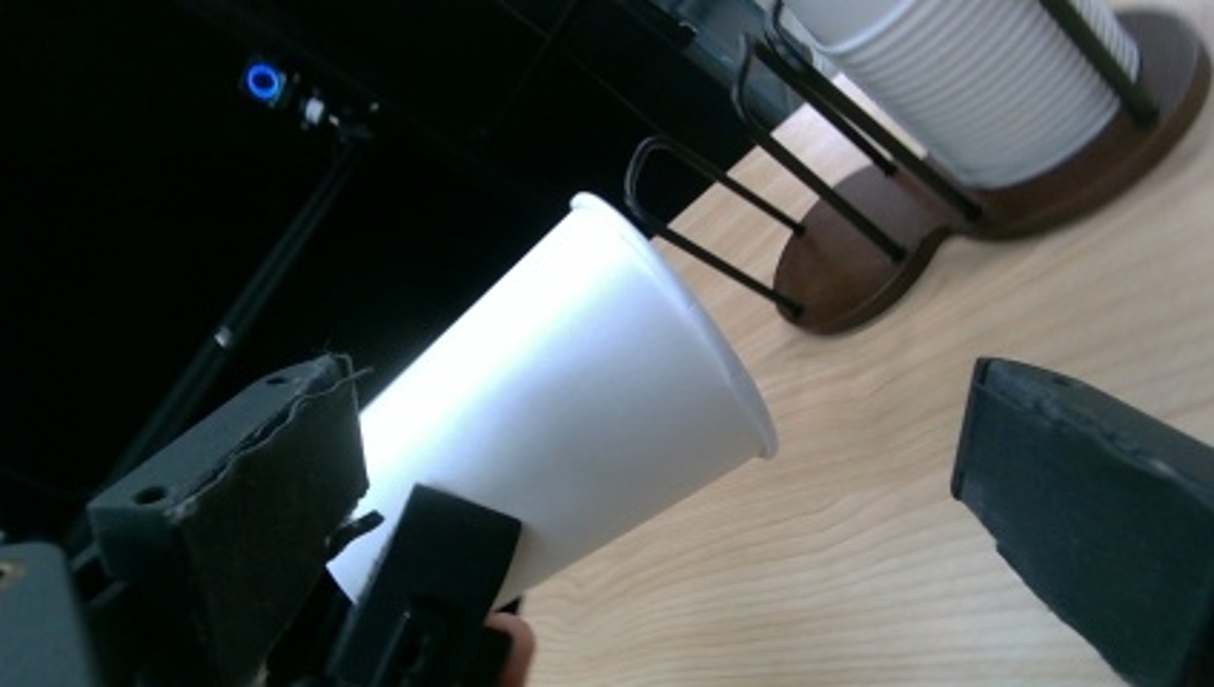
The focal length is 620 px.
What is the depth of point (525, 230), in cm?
156.3
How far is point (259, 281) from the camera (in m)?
1.164
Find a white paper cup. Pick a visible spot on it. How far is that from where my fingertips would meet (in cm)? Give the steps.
Where the fingertips would meet: at (654, 390), depth ≈ 11.2 cm
White paper cup: at (574, 407), depth ≈ 12.2 cm
Ahead = object depth − fingertip depth = 12.2 − 11.2 = 1.0 cm
Right of the fingertips ≈ -1.5 cm
Down from the fingertips ≈ 0.4 cm
Straight-line distance = √(ahead² + right² + down²) = √(1.0² + (-1.5)² + 0.4²) = 1.8 cm
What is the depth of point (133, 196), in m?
1.155
